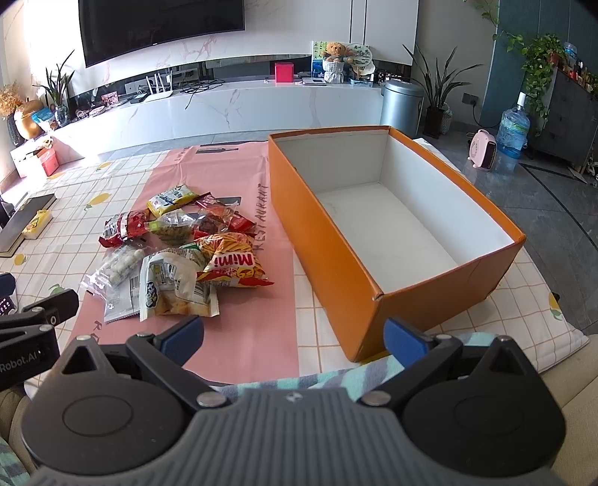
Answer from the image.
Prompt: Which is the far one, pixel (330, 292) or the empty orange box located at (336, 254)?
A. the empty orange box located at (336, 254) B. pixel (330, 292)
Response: B.

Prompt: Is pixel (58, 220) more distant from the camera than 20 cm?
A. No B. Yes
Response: B.

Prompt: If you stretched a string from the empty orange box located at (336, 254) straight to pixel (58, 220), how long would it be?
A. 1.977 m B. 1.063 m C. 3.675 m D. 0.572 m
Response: D.

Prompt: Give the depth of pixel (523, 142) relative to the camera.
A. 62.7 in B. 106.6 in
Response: A.

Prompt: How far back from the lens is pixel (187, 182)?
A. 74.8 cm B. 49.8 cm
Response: B.

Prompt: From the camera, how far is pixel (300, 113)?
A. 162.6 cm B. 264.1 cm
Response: A.

